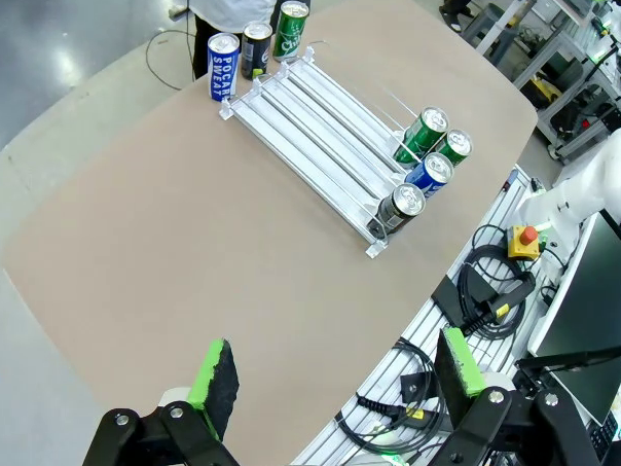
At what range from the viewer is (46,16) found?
1657mm

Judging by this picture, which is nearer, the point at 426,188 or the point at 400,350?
the point at 426,188

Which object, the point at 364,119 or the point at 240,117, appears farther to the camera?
the point at 364,119

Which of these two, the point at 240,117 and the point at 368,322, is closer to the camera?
the point at 368,322

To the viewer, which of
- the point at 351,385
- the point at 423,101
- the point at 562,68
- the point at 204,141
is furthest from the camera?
the point at 562,68

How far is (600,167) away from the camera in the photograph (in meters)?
0.674

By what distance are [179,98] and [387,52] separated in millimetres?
487

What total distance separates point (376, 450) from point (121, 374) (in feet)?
1.607

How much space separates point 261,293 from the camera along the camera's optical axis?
1.867 ft

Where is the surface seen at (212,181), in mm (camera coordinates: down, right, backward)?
(-87, -164, -607)

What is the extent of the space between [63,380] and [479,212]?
1521mm

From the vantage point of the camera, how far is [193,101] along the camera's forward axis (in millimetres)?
648

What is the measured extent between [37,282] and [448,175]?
0.678m

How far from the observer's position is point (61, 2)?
171.5 centimetres

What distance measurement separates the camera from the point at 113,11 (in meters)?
1.758

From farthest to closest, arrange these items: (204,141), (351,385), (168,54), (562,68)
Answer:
1. (562,68)
2. (168,54)
3. (204,141)
4. (351,385)

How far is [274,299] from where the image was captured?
22.46 inches

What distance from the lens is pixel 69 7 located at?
5.616 feet

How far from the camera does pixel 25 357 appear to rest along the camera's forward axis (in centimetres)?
113.6

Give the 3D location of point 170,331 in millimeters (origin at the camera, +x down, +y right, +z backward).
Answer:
(148, -211, -520)

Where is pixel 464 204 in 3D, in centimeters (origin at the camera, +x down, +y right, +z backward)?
(-5.9, 31.0, -70.9)

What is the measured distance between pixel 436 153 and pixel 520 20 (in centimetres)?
224.8

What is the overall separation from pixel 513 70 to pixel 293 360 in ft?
8.904
